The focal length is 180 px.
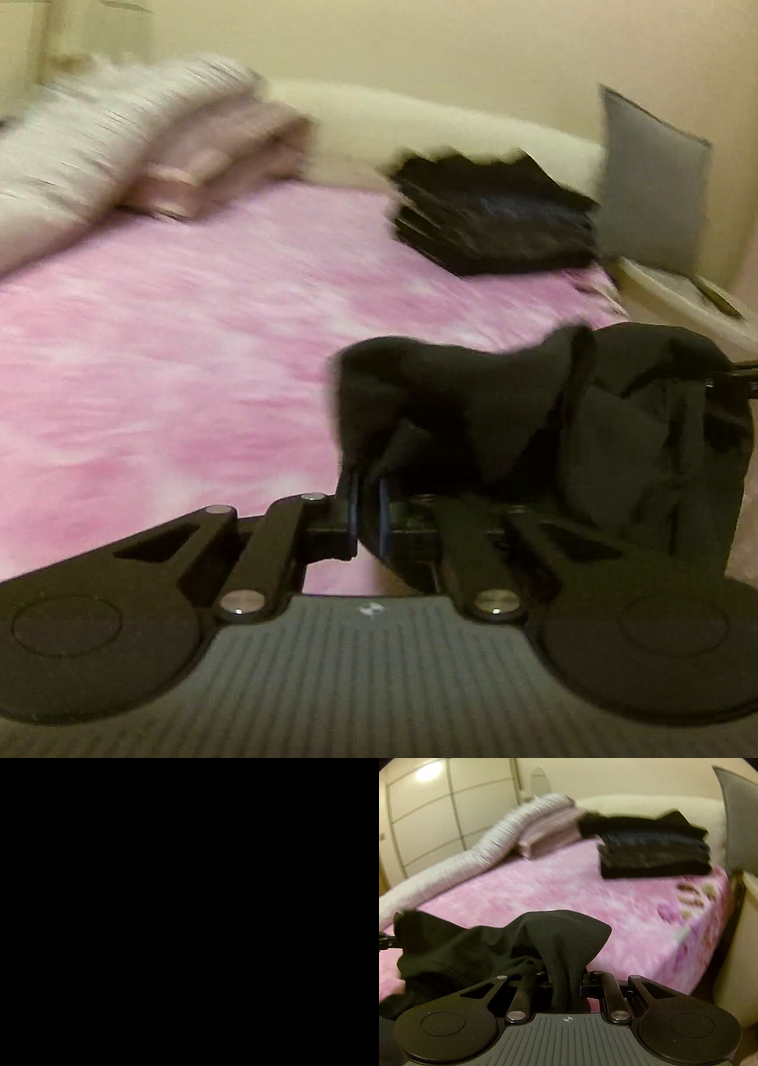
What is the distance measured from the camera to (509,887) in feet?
1.935

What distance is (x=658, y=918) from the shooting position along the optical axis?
0.319 m

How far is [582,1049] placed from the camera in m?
0.042

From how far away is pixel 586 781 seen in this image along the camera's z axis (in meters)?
0.966

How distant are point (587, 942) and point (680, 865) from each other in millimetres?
449

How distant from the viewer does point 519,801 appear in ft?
5.972

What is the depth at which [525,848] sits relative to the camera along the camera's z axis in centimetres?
77.7

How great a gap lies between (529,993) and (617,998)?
0.038m

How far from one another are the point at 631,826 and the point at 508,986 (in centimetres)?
48.4

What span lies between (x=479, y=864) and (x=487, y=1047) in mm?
887

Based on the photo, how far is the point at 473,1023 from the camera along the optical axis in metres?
0.048

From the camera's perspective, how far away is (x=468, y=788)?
1390 millimetres

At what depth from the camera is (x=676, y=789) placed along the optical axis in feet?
1.837

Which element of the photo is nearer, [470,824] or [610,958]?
[610,958]

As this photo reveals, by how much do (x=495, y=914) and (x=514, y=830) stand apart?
56.3 cm

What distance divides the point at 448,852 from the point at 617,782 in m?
1.949

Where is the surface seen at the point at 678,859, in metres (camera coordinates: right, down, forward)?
(0.299, -0.172, 0.395)

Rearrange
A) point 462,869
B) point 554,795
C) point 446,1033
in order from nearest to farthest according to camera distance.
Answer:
point 446,1033
point 462,869
point 554,795

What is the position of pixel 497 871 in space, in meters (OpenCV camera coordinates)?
(-0.347, -0.244, 0.778)

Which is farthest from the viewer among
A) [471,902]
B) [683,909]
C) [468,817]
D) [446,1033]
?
[468,817]

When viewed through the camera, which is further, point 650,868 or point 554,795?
point 554,795

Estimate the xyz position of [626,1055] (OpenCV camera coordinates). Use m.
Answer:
(0.016, 0.038, 0.038)
